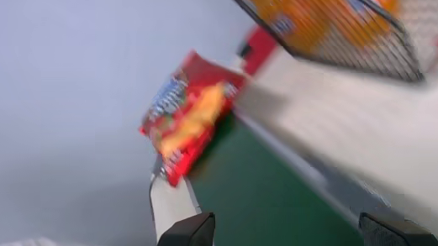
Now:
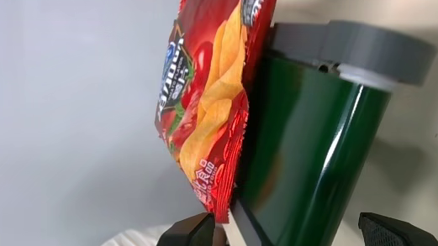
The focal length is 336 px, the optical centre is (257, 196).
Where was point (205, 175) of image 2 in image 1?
moved
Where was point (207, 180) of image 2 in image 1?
moved
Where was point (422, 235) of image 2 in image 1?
on the gripper
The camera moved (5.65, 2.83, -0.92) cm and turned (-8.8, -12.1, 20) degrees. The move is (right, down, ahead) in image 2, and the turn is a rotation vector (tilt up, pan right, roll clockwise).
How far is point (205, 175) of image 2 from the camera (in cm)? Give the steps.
Same point in image 1: it moved, so can't triangulate
Estimated depth ≈ 19.7 cm
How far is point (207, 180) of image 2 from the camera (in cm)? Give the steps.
Same point in image 1: it moved, so can't triangulate
Estimated depth ≈ 19.7 cm
